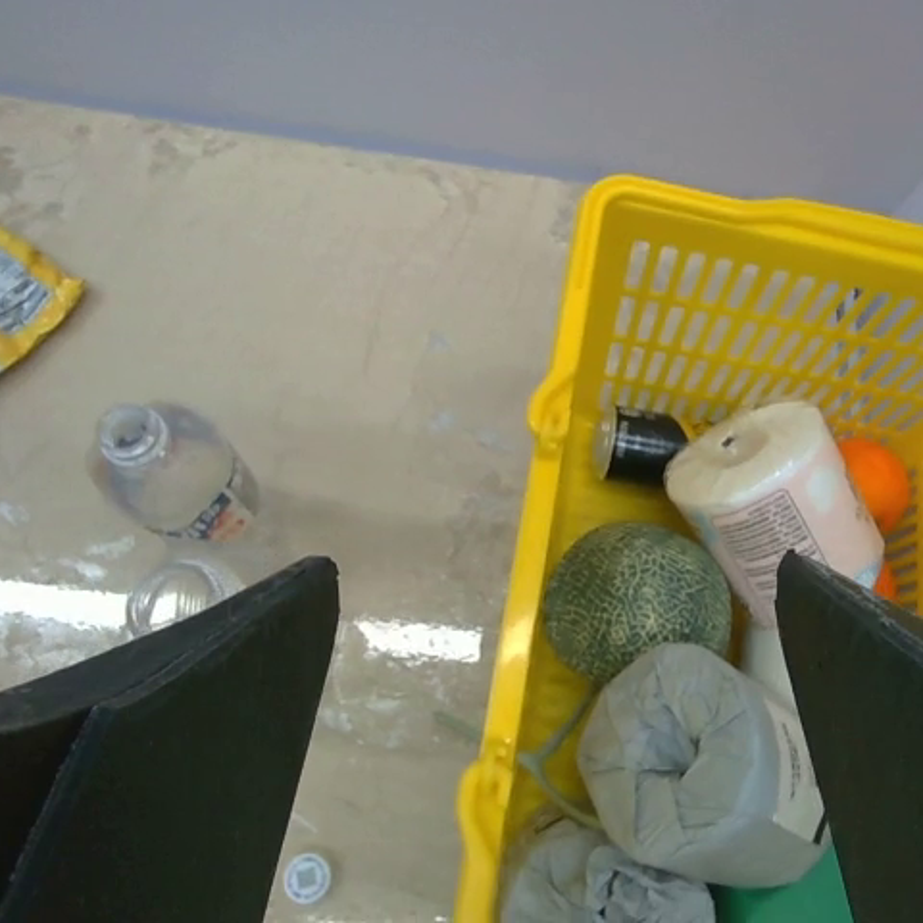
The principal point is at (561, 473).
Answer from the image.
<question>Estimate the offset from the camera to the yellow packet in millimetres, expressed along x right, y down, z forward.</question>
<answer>(-419, -132, 558)</answer>
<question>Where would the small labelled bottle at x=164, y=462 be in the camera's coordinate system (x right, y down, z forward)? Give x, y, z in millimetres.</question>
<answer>(-201, -5, 380)</answer>
